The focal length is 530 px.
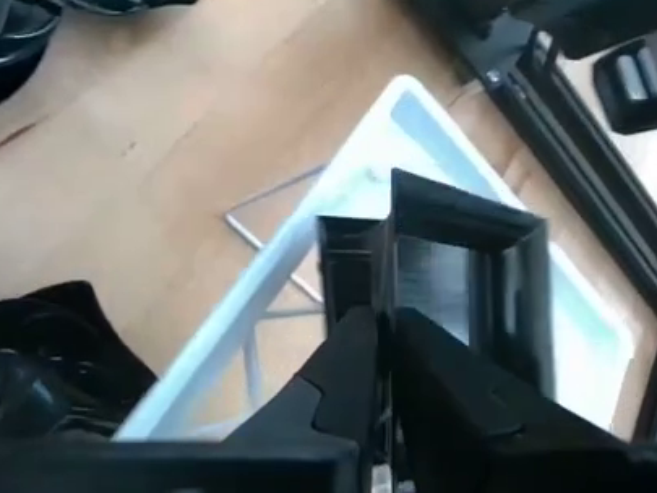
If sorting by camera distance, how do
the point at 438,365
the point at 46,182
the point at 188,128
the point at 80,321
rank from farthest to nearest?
the point at 188,128
the point at 46,182
the point at 80,321
the point at 438,365

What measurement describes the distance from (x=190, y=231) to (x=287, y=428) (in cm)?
23.1

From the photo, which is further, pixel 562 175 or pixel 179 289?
pixel 562 175

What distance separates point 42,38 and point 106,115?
0.062 meters

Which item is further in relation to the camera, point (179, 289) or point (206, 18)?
point (206, 18)

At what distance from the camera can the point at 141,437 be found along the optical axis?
0.361 feet

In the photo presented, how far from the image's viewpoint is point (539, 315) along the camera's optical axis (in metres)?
0.128

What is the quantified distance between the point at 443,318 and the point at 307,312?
0.624 ft

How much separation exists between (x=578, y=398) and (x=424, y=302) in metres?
0.105

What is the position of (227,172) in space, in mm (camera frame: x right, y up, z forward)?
(-56, 41, 294)

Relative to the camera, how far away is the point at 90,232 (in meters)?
0.252

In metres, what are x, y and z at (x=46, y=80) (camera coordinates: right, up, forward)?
(-0.136, 0.080, 0.253)

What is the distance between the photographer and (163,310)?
263 millimetres

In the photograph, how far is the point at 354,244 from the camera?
5.00 inches

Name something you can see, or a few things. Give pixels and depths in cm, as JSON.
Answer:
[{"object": "black squarish mini plate", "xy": [464, 273], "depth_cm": 12.5}]

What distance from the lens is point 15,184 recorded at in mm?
238

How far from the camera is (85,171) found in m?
0.255

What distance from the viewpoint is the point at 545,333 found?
12.8 centimetres
